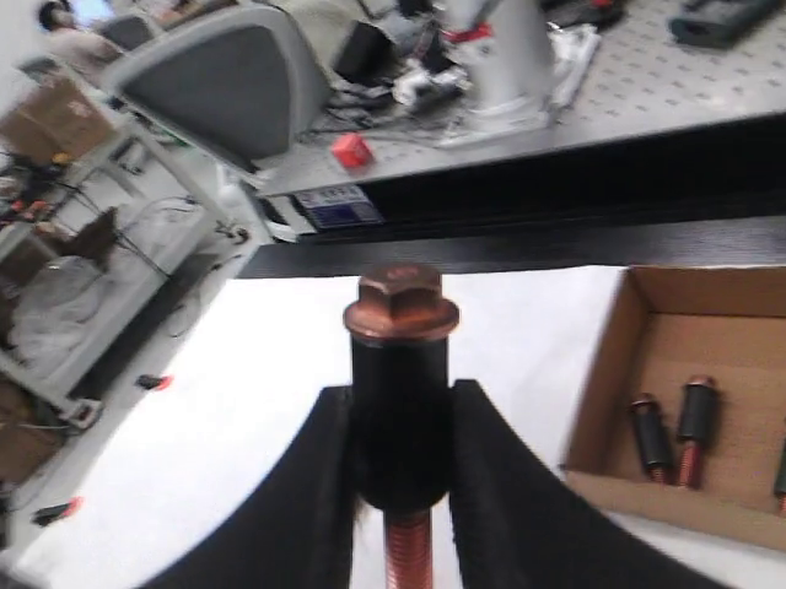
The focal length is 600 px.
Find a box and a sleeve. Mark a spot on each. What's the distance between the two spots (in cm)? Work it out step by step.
Box: pixel (613, 357), depth ≈ 39.6 cm
Sleeve: pixel (400, 411), depth ≈ 9.9 cm
Difference across the image ≈ 14.5 cm
Depth difference = 39.6 - 9.9 = 29.7 cm
Straight-line distance = √(difference across the image² + depth difference²) = √(14.5² + 29.7²) = 33.1 cm
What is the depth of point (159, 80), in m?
1.18
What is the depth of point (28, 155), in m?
2.35
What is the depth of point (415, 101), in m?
0.79
